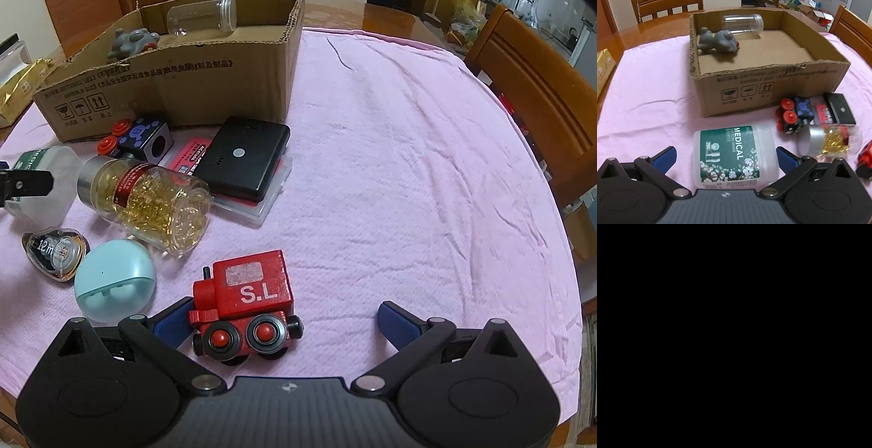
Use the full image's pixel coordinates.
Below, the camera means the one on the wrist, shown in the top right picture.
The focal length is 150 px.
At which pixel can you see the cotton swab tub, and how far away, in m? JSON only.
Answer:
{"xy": [735, 156], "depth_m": 0.120}

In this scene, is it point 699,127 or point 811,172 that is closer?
point 811,172

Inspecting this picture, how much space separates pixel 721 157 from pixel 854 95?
12.53 inches

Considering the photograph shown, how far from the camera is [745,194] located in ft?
0.19

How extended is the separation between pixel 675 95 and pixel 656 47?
0.19 m

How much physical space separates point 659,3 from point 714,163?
0.83 metres

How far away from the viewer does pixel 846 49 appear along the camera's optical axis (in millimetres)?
374

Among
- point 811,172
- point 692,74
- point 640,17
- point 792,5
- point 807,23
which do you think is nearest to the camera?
point 811,172

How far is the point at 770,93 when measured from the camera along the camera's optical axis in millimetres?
200

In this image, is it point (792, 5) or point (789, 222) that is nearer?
point (789, 222)

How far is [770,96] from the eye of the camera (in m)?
0.20

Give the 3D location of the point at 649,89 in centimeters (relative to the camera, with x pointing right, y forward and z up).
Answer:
(-15.1, 23.7, 4.0)

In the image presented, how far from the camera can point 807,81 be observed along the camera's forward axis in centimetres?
19.8

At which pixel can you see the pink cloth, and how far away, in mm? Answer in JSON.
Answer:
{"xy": [646, 89], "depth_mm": 237}

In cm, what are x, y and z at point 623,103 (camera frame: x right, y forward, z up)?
(-19.7, 21.7, 1.5)

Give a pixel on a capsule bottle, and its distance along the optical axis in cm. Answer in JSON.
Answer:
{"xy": [829, 140], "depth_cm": 15.3}

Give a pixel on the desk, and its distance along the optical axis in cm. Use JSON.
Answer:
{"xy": [605, 42], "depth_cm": 38.4}

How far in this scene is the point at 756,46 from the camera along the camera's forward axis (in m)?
0.30

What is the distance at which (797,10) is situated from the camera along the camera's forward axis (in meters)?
2.55

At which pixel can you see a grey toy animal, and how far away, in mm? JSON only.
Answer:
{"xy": [719, 42], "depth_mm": 239}

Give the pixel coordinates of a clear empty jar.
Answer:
(743,24)

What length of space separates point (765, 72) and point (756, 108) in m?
0.07

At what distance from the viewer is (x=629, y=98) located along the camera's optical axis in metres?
0.22
